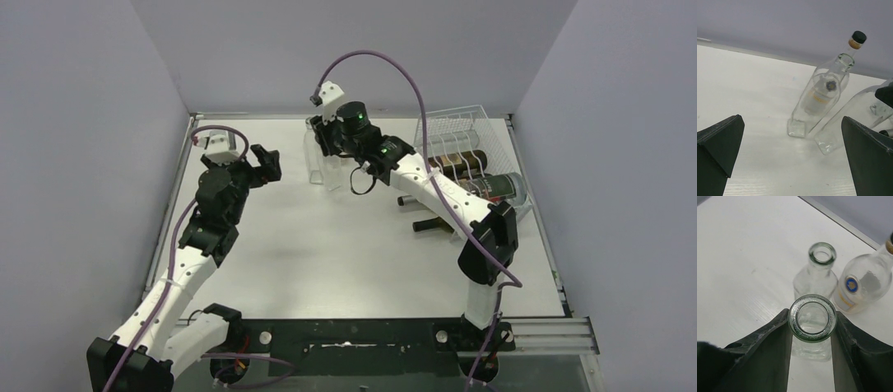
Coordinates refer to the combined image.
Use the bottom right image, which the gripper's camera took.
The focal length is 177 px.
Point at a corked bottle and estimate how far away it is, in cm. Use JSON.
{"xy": [863, 283], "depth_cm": 28.7}
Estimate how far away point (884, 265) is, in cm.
25.3
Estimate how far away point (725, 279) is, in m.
0.432
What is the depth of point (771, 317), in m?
0.410
